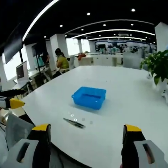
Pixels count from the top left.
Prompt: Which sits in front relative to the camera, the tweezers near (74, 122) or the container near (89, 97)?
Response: tweezers

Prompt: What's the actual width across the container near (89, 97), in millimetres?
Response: 170

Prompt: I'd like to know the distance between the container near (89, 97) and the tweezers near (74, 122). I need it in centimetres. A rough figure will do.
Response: 15

